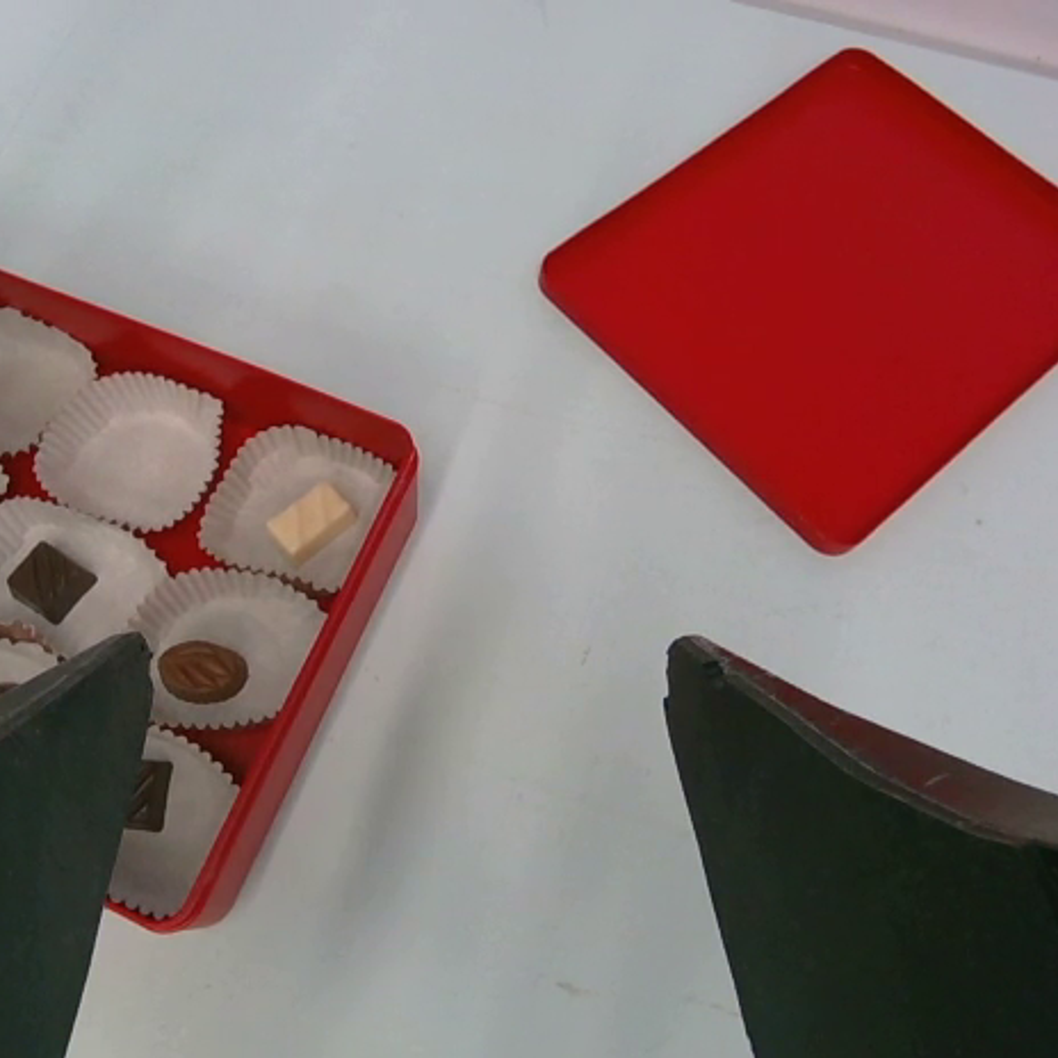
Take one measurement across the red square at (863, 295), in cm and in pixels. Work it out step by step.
Actual size ≈ 19.8 cm
Endpoints: (721, 139), (984, 427)
Apparent size = √((984 - 721)² + (427 - 139)²) = 390 px
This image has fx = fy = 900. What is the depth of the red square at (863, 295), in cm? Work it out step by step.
Distance = focal length · actual size / apparent size = 900 · 19.8 / 390 = 45.7 cm
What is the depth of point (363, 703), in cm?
36.4
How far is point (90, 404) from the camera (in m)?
0.391
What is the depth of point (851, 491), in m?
0.395
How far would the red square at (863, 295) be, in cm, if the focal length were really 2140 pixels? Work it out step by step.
Distance = focal length · actual size / apparent size = 2140 · 19.8 / 390 = 108.6 cm
